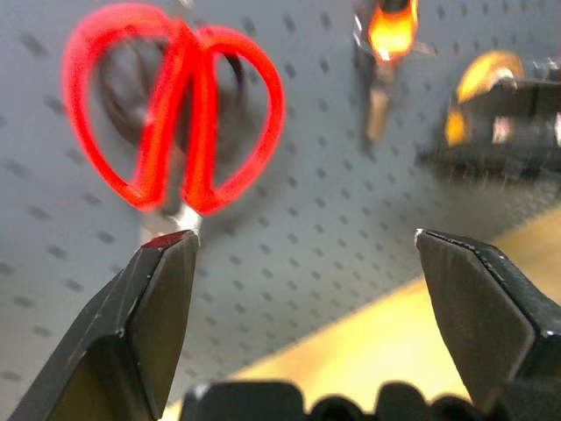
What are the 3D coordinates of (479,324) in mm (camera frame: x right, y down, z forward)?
(44, 25, 75)

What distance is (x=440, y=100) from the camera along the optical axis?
28.1cm

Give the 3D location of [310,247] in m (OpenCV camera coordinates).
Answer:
(0.027, 0.030, 0.296)

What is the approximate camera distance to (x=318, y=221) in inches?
11.22

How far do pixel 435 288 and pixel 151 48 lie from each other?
0.156 meters

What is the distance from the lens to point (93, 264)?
0.689 ft

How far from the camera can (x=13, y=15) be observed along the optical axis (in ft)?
0.465

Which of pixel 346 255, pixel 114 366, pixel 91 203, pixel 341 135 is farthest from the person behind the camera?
pixel 346 255

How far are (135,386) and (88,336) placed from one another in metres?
0.013

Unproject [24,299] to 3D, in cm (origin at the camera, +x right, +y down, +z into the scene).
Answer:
(-15.1, 5.2, 20.3)

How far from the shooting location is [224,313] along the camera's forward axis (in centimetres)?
28.6

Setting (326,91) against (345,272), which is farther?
(345,272)

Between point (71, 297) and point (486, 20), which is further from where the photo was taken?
point (486, 20)

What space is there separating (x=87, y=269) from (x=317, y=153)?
0.169 meters

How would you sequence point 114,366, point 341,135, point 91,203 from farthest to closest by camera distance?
point 341,135, point 91,203, point 114,366

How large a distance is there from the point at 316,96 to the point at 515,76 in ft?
0.636

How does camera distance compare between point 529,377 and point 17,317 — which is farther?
point 17,317

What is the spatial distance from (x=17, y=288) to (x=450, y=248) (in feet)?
0.742

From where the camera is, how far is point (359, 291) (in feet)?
1.190

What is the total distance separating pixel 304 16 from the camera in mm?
198

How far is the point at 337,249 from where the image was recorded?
0.315 metres

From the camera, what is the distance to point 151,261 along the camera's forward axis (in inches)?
2.99

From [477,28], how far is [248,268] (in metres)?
0.261
